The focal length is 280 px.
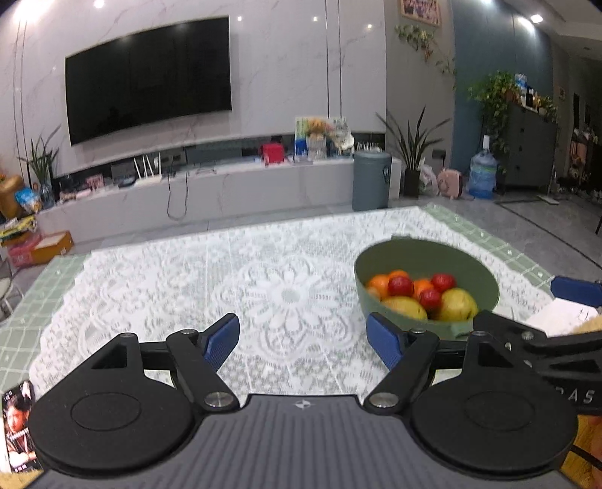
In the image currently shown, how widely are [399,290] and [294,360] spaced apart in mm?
154

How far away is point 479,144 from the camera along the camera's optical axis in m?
2.271

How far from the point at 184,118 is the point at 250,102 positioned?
46.9 cm

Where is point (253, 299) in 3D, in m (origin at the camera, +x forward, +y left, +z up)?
(0.422, 0.075, -0.074)

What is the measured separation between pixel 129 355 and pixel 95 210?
1.986m

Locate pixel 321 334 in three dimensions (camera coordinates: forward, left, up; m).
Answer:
(0.355, -0.025, -0.109)

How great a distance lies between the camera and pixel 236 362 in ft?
1.033

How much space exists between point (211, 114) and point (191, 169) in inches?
16.11

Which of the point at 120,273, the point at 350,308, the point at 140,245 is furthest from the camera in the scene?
the point at 140,245

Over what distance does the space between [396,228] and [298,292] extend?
0.324 meters

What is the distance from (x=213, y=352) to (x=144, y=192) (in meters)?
1.800

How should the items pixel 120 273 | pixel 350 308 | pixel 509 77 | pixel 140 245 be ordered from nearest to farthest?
1. pixel 350 308
2. pixel 120 273
3. pixel 140 245
4. pixel 509 77

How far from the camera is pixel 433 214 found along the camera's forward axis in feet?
2.345

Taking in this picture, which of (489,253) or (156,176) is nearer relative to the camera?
(489,253)

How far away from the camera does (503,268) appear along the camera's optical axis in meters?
0.468

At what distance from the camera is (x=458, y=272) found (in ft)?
1.240

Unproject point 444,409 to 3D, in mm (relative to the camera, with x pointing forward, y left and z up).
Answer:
(52, -33, -37)

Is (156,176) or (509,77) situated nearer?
(156,176)

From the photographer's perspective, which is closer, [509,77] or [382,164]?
[382,164]

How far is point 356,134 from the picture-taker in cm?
201.9

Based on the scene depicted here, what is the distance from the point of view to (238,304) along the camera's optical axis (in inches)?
16.28

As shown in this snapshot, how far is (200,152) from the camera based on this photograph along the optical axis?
1.824 meters

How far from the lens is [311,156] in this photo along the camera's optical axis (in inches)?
75.05
